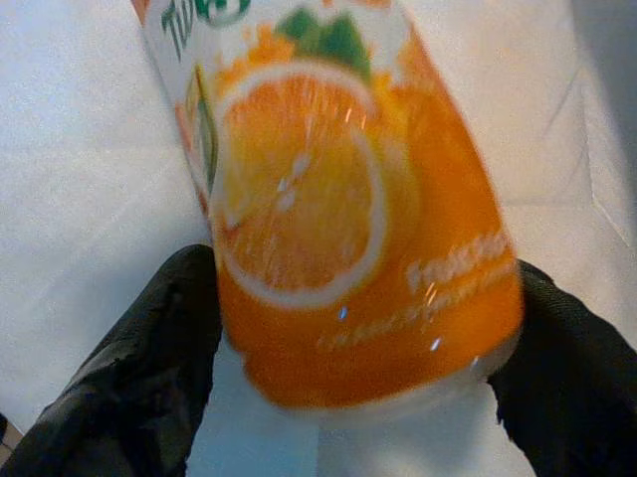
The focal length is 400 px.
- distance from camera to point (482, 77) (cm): 13
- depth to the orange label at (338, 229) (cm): 7
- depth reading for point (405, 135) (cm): 7
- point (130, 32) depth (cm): 11
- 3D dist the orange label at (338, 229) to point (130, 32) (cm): 9
